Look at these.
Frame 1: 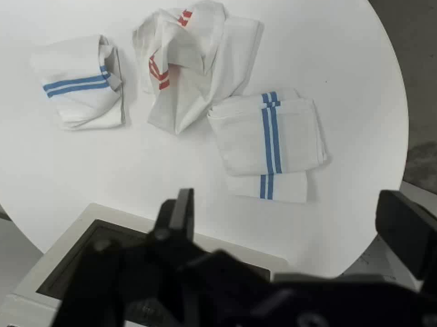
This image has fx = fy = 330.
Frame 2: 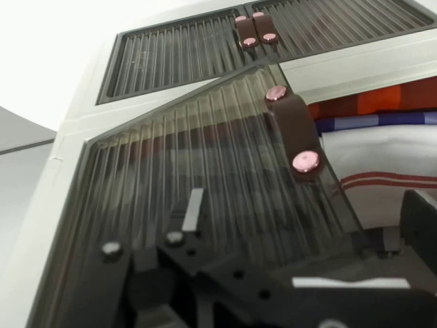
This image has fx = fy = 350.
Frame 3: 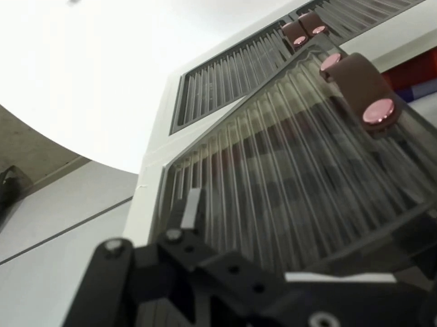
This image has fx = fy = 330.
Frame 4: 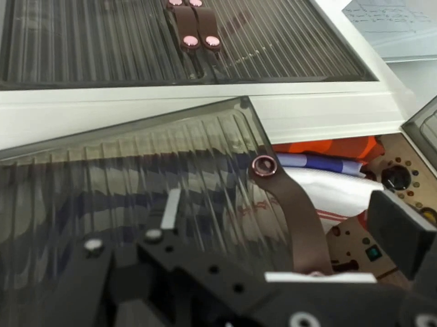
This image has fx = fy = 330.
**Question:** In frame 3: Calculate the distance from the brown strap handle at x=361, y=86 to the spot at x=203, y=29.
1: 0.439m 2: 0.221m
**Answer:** 1: 0.439m

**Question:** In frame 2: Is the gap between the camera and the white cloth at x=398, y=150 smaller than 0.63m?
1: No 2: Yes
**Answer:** 2: Yes

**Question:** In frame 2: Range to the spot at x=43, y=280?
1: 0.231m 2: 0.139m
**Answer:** 1: 0.231m

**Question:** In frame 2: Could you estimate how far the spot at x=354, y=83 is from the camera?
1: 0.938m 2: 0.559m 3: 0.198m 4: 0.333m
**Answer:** 4: 0.333m

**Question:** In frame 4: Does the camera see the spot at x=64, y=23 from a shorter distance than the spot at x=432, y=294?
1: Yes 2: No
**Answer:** 2: No

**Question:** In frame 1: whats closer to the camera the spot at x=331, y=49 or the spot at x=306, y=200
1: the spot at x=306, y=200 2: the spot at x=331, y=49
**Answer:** 2: the spot at x=331, y=49

